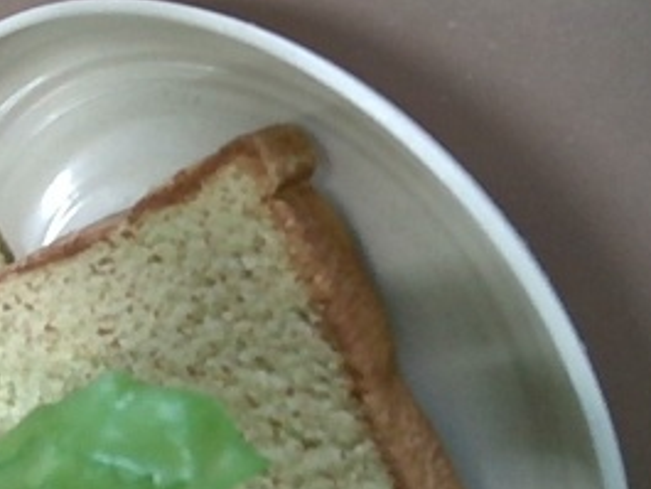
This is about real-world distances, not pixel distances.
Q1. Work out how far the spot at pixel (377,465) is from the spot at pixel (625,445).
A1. roughly 4.6 cm

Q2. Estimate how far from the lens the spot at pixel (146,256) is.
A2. roughly 20.2 cm

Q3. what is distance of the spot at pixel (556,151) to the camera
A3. roughly 17.8 cm

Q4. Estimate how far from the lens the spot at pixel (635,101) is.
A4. roughly 17.0 cm

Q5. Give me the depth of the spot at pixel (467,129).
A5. roughly 18.4 cm

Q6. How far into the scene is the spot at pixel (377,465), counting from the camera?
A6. roughly 19.2 cm

